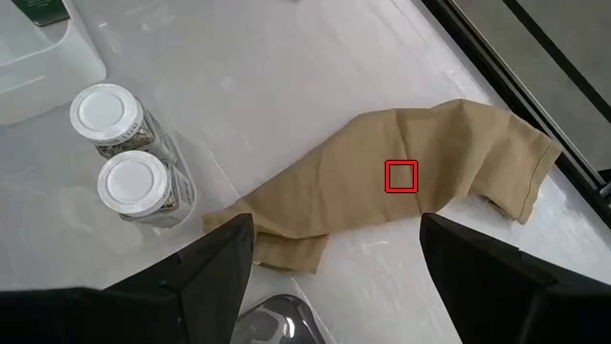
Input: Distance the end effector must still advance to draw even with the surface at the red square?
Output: 0.226 metres.
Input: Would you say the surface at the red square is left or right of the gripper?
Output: Right.
